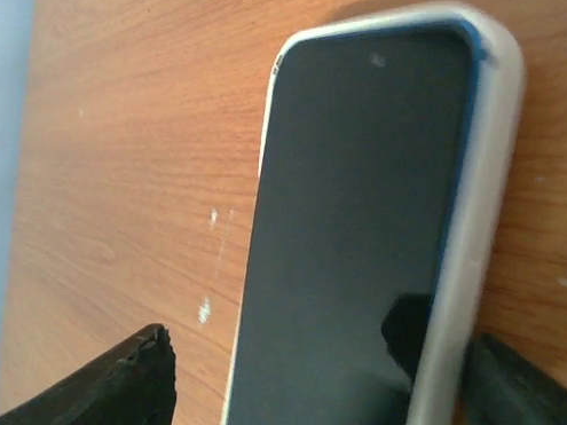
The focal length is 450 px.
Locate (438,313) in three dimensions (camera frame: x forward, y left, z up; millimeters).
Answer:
(89, -31, -20)

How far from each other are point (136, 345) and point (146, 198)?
16.1 centimetres

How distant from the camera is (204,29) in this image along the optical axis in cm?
19.8

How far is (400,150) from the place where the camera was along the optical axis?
0.324 feet

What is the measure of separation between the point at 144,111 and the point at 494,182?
8.00 inches

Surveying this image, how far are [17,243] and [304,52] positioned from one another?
464mm

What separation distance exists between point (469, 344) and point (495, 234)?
0.078ft

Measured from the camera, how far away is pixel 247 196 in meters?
0.17

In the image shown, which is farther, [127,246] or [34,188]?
[34,188]

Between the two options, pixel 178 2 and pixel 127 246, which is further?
pixel 127 246

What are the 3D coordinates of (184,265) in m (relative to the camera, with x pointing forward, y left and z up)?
(0.200, 0.043, -0.023)

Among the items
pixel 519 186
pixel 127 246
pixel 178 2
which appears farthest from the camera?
pixel 127 246

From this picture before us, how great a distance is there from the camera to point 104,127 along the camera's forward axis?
11.58 inches

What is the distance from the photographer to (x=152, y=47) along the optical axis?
241 mm

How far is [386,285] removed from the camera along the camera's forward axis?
101 mm

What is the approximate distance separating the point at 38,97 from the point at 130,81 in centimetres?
24.7

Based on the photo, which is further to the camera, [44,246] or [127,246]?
[44,246]

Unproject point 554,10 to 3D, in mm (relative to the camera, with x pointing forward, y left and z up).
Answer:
(85, -55, 41)

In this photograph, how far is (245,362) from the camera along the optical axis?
14.2 cm

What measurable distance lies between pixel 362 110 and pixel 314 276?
1.76 inches

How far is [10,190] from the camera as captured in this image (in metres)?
0.57

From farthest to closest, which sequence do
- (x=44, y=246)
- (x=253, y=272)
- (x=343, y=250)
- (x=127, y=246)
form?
(x=44, y=246) → (x=127, y=246) → (x=253, y=272) → (x=343, y=250)

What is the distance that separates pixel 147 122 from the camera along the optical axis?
0.791ft
